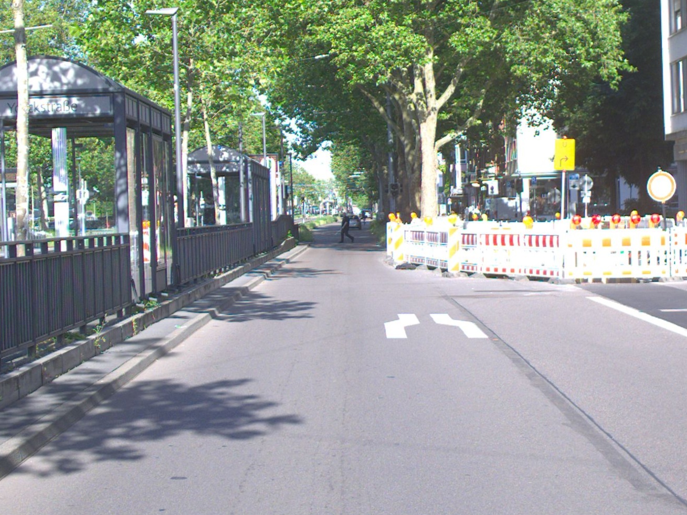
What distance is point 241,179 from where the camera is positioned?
48.3 m

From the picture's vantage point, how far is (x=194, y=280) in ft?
89.9

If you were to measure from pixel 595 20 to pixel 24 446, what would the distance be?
52.4 m

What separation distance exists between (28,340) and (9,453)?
367 centimetres

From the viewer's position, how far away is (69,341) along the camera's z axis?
16.1 m

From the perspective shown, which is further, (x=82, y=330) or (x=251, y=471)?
(x=82, y=330)

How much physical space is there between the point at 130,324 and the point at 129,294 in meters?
1.10

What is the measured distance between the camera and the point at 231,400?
47.0 ft

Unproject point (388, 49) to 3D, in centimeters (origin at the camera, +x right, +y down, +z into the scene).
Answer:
(151, -689, 5988)

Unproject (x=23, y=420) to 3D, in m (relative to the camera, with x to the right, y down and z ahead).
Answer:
(-2.11, 1.07, 11.92)

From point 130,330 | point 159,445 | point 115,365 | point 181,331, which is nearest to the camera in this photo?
point 159,445

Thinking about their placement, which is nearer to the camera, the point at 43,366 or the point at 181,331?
the point at 43,366

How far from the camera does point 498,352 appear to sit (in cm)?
1917

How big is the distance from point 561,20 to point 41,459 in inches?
2079

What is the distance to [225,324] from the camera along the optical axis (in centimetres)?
2346

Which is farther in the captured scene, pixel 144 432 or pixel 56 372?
pixel 56 372

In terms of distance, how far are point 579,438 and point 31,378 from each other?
4.14 meters

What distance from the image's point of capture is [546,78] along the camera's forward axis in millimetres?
69190

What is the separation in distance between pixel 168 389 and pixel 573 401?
133 inches

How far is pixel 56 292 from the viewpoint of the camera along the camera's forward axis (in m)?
15.3

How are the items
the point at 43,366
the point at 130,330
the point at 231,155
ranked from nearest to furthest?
the point at 43,366 < the point at 130,330 < the point at 231,155

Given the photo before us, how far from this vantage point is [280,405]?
13913mm

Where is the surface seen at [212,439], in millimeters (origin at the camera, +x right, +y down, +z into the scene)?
(-868, 1200, 11980)
